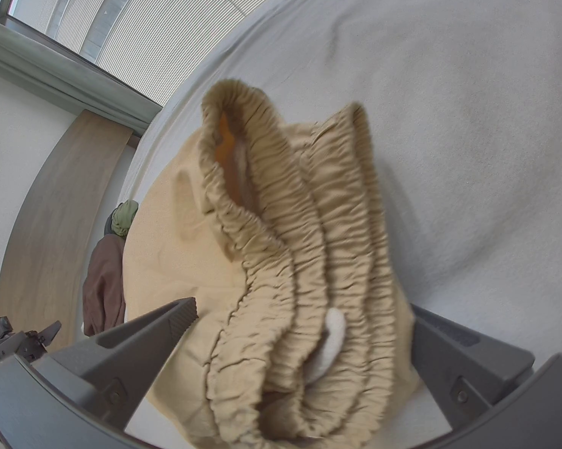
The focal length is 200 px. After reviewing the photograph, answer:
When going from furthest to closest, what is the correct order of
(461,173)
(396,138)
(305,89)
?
(305,89)
(396,138)
(461,173)

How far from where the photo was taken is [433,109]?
7.4cm

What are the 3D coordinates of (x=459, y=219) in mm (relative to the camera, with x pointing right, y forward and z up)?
(72, 62, 0)

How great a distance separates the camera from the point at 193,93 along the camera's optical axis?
0.440 meters

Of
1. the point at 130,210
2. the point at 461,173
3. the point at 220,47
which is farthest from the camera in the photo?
the point at 220,47

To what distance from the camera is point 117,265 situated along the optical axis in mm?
371

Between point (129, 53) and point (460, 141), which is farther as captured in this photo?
point (129, 53)

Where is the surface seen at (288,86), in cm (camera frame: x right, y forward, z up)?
(0.7, 16.0, 13.1)

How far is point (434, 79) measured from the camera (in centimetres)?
7.4

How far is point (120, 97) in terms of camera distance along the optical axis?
0.844m

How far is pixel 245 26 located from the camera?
461 millimetres

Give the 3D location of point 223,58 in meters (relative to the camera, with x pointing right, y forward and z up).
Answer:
(-0.160, 0.405, 0.438)

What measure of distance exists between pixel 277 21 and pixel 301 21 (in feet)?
0.389

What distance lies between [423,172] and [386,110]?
4.5cm

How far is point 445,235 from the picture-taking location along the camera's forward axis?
2.56 inches

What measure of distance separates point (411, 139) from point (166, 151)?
0.479 metres

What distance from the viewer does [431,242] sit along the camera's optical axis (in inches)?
2.69

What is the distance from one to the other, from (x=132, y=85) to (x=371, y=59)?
1477mm

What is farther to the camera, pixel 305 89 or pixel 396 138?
pixel 305 89

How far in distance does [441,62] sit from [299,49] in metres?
0.164

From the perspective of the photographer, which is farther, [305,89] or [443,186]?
[305,89]

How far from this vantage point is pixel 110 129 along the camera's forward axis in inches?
37.06
